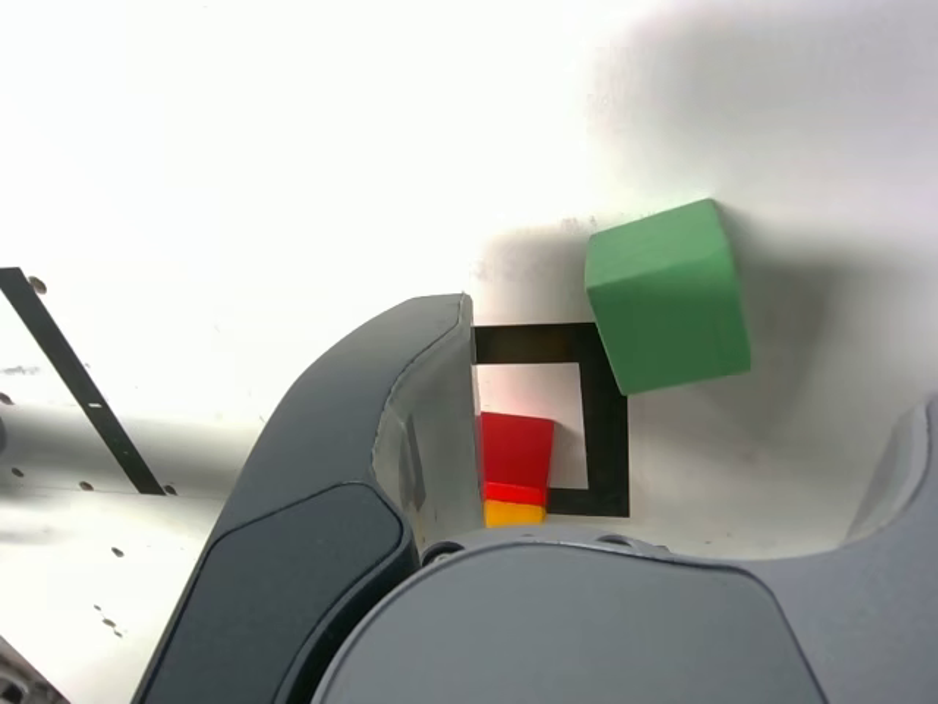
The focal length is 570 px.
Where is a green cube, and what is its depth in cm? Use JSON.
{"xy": [663, 286], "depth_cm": 15.8}
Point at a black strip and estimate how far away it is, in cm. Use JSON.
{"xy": [24, 301], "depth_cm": 27.5}
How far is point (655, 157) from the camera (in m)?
0.178
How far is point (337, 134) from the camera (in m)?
0.196
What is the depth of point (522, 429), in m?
0.241
